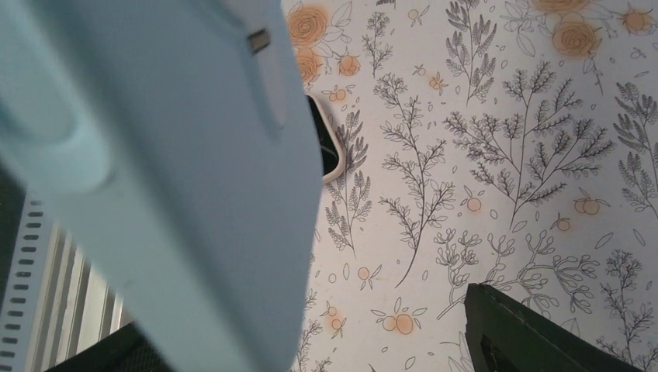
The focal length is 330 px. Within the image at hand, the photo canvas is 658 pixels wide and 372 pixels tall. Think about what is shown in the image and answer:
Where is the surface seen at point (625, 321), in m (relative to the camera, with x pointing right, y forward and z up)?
(0.173, 0.194, -0.078)

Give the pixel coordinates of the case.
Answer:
(155, 155)

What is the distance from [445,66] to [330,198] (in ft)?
0.43

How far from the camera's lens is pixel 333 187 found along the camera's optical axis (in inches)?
9.95

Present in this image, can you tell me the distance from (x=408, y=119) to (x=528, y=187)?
9.4 centimetres

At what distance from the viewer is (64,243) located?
29.6cm

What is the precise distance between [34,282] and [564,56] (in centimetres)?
46.8

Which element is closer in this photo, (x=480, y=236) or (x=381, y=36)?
(x=480, y=236)

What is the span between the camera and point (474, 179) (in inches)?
9.05

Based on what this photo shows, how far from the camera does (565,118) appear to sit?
22.4 cm

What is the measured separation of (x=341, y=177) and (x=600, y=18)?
0.21 meters

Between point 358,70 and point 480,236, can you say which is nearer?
point 480,236

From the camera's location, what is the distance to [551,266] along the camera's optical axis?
0.21 meters

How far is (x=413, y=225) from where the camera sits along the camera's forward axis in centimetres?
23.3

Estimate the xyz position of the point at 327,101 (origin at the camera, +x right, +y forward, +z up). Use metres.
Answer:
(-0.002, 0.268, 0.071)

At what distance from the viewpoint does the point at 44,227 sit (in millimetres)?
303

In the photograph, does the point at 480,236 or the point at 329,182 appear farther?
the point at 329,182

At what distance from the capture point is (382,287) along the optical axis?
0.23 meters
